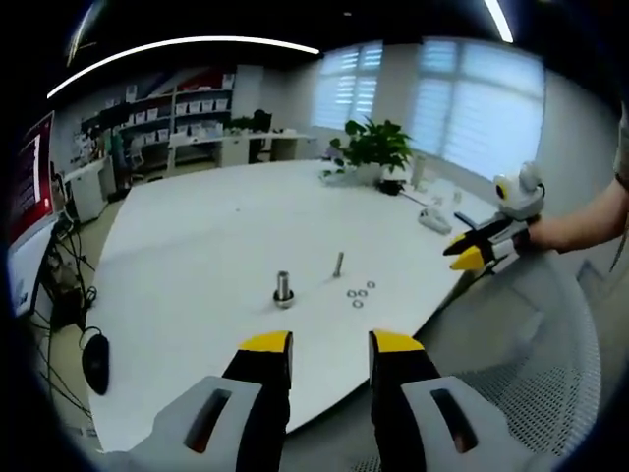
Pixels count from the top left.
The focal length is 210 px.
- For the log: distance between the spot at pixel (280,351) and the spot at pixel (337,414) in mm?
- 221 millimetres
- Hey, which is nearer the camera, the spot at pixel (208,140) or the spot at pixel (297,350)?
- the spot at pixel (297,350)
- How far is the spot at pixel (321,369) to the spot at pixel (208,140) in mm?
- 3138 millimetres
- how far away is the spot at pixel (504,217) from the camera in this shot
In mm, please.
- 238 millimetres
- Does the spot at pixel (321,369) fall at a range of less than 500 millimetres from the camera?
- yes
- camera to the spot at pixel (238,272) longer than camera to the spot at pixel (337,414)?
- yes
- Distance of the spot at pixel (504,217) relative to the spot at pixel (297,350) in mm?
- 380 millimetres
